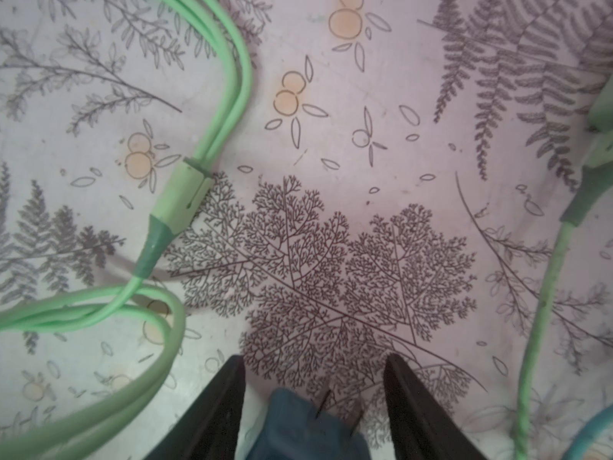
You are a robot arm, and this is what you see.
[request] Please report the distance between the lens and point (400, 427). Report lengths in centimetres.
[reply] Roughly 8.1 centimetres.
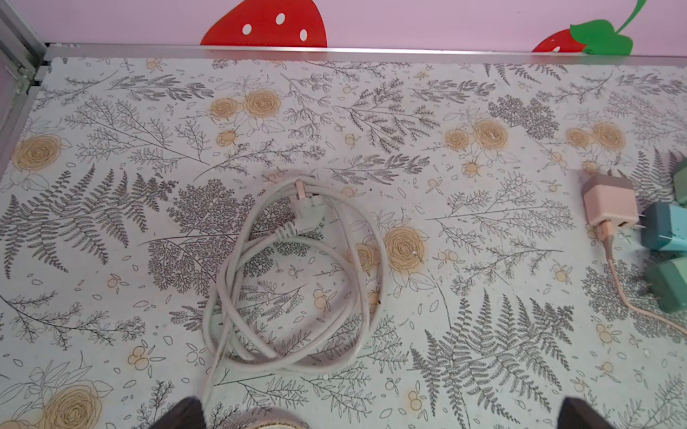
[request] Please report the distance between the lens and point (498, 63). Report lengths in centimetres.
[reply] Roughly 45.0 centimetres.
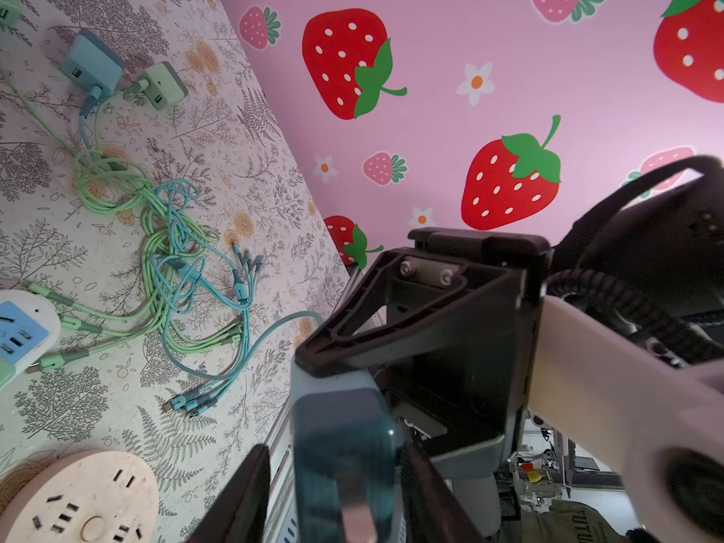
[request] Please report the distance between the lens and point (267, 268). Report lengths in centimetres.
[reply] Roughly 49.7 centimetres.
